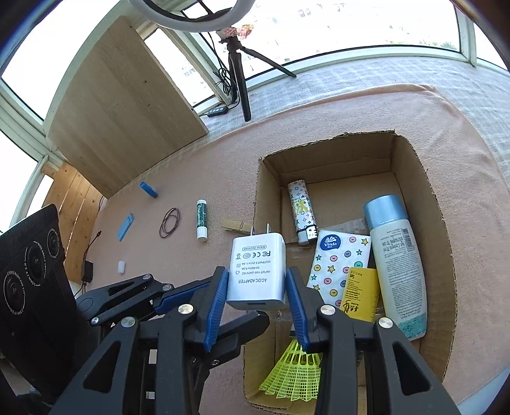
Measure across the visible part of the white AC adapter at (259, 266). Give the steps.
Real size ≈ 3.5 cm
Endpoints: (229, 266), (285, 267)
Size in pixels = √((285 − 229)² + (267 − 266)²) = 56 px
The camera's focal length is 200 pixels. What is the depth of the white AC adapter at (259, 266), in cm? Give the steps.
Depth = focal length × real size ÷ size in pixels = 200 × 3.5 ÷ 56 = 12.5 cm
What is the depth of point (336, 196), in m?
0.221
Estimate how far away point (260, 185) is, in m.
0.208
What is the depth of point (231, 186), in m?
0.317
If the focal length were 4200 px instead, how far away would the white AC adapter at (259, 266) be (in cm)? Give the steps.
Depth = focal length × real size ÷ size in pixels = 4200 × 3.5 ÷ 56 = 262.5 cm
